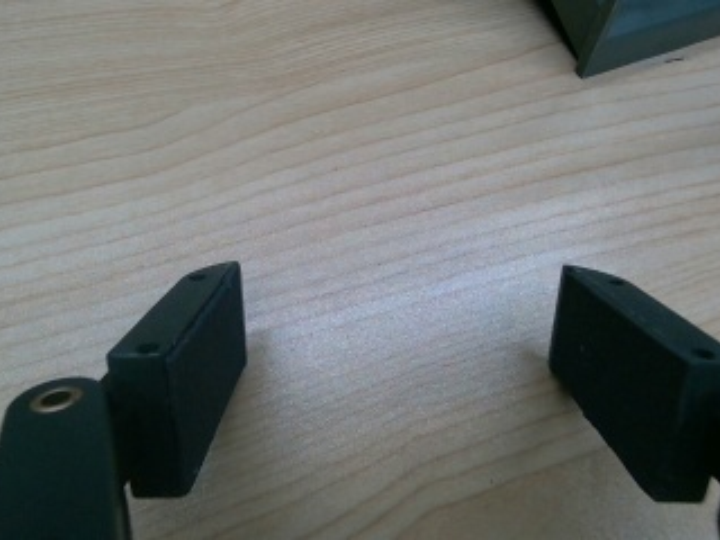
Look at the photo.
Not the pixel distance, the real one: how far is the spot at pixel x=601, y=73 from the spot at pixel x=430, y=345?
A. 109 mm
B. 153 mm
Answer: A.
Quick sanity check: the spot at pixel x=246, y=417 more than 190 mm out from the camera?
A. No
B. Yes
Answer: A.
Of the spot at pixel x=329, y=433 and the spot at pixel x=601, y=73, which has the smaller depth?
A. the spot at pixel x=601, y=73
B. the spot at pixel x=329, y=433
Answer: B.
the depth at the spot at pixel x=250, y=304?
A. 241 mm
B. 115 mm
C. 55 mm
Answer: B.
